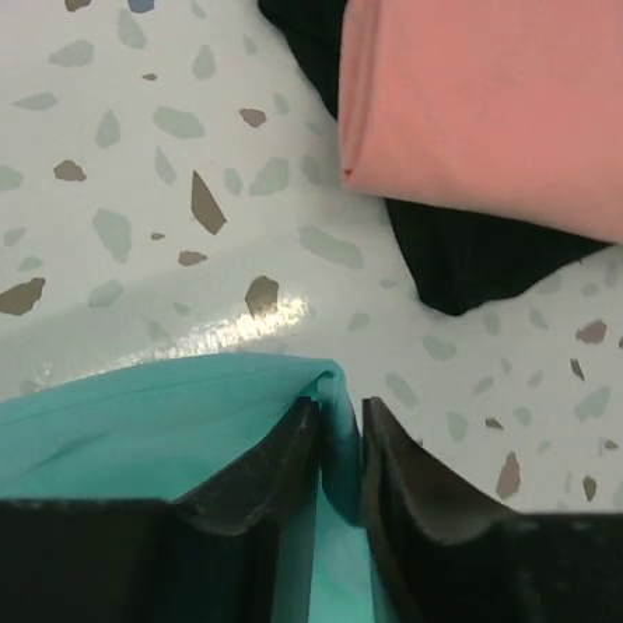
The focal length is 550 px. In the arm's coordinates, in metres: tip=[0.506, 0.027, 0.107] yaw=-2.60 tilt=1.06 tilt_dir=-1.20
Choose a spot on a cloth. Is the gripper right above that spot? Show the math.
Cloth: at (608, 119)
Going straight down, the gripper lands at: (279, 419)
Gap right in the image ≈ 0.119 m
Gap up in the image ≈ 0.121 m
Image right, in the arm's axes = (cos(yaw), sin(yaw)) = (cos(-2.60), sin(-2.60)) = (-0.857, -0.516)
Image up, in the arm's axes = (-sin(yaw), cos(yaw)) = (0.516, -0.857)
Move = gap right · image right + gap up · image up = 0.119 · (-0.857, -0.516) + 0.121 · (0.516, -0.857) = (-0.040, -0.165) m
New position = tip + move = (0.506, 0.027) + (-0.040, -0.165) = (0.466, -0.138) m
Length of the move = √((-0.040)² + (-0.165)²) = 0.170 m
Lined up (within 0.02 m)? 0.170 ≥ 0.02, so no
